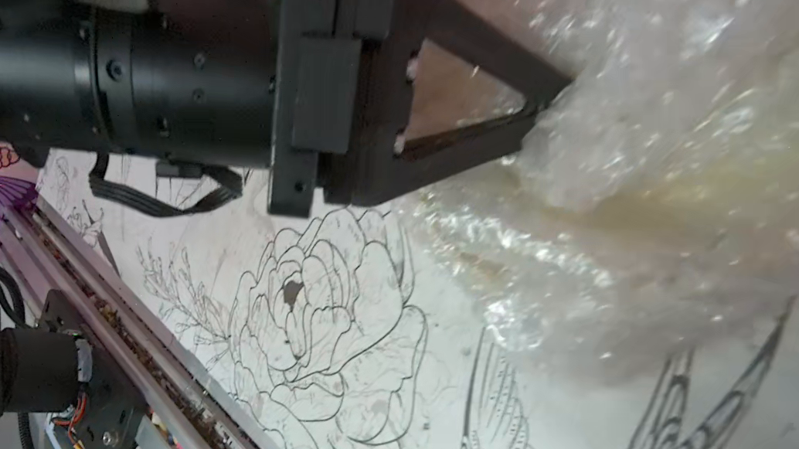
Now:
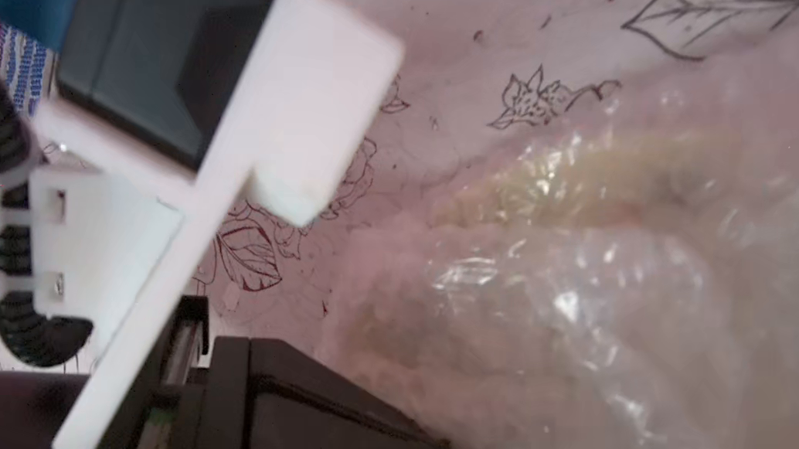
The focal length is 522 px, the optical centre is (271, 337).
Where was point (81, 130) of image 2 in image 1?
out of view
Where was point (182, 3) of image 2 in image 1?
out of view
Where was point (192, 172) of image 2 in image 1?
out of view
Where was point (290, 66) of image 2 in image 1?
out of view
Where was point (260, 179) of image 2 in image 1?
out of view
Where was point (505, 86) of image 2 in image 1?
out of view
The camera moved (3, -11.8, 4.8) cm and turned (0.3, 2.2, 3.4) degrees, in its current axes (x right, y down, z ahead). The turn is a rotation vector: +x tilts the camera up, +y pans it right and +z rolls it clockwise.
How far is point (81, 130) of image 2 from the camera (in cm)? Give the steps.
Match in image 1: out of view, so can't triangulate
Depth by eye: about 7.7 cm
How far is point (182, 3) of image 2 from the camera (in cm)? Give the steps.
Match in image 1: out of view, so can't triangulate
Depth by eye: about 7.3 cm
